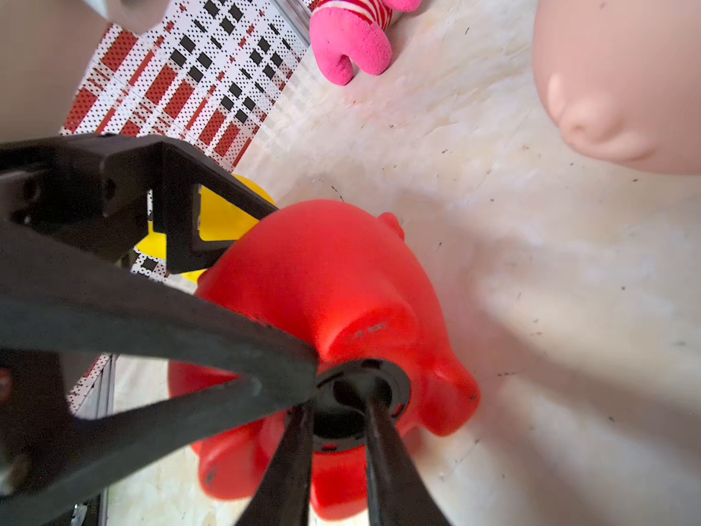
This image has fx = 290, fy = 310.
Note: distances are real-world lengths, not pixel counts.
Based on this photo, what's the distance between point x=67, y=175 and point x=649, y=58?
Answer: 17.1 cm
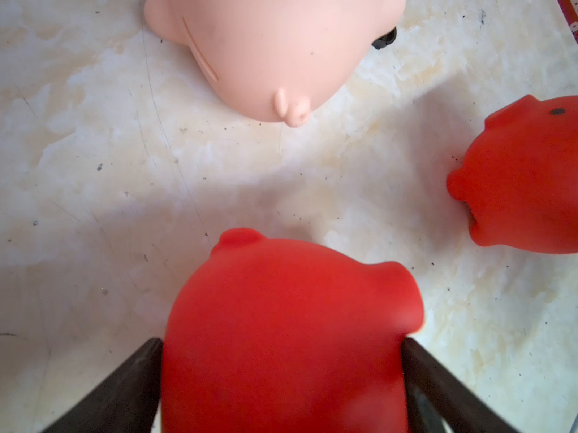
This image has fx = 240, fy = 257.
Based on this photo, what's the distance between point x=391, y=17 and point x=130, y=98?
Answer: 15.5 cm
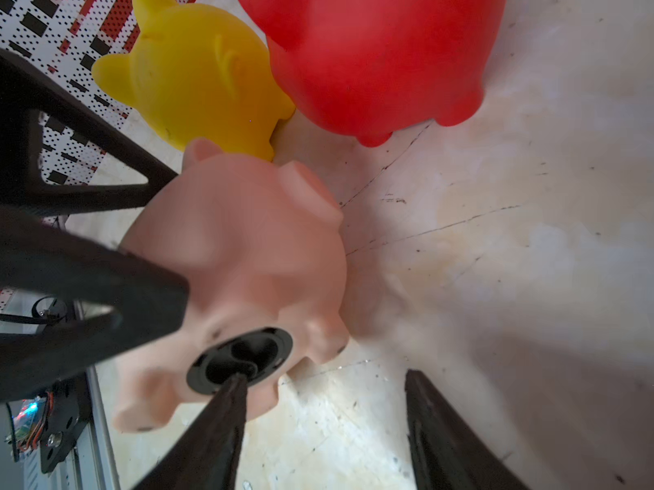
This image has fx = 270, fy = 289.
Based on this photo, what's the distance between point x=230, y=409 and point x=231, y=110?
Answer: 17.3 cm
